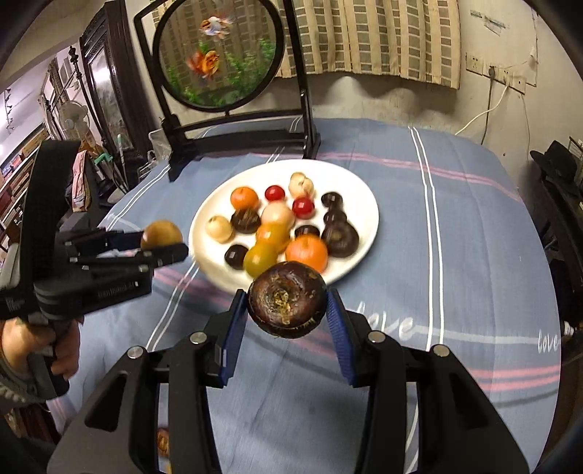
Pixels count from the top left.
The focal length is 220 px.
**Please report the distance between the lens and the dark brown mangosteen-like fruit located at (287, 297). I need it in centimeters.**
10.7 cm.

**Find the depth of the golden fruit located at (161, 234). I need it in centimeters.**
17.7 cm.

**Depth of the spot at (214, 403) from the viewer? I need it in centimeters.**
17.1 cm.

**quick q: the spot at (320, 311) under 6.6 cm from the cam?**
No.

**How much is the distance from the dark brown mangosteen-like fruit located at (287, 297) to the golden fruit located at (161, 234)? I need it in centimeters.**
13.7 cm.

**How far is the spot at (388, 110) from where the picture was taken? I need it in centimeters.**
82.0 cm.

